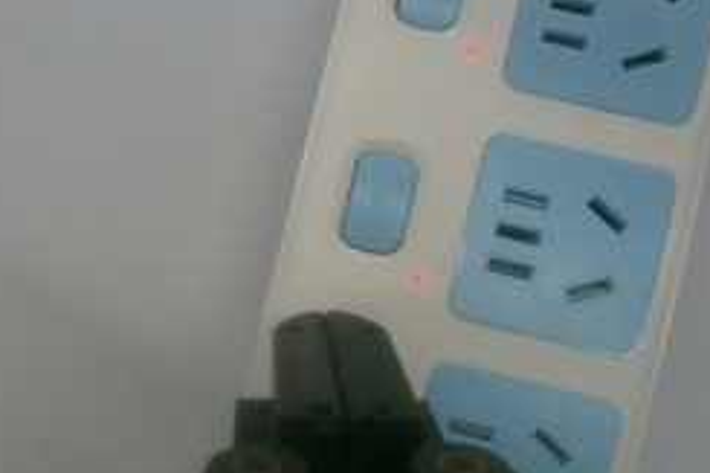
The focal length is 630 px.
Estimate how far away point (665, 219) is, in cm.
11.0
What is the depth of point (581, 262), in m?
0.110
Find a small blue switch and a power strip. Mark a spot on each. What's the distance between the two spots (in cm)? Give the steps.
Small blue switch: pixel (378, 198), depth ≈ 11.3 cm
Power strip: pixel (514, 120), depth ≈ 11.2 cm
Gap in the image plane ≈ 2.8 cm
Depth gap = 11.3 - 11.2 = 0.1 cm
Total distance = sqrt(gap in the image plane^2 + depth gap^2) = sqrt(2.8^2 + 0.1^2) = 2.8 cm
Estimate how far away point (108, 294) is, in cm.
14.5
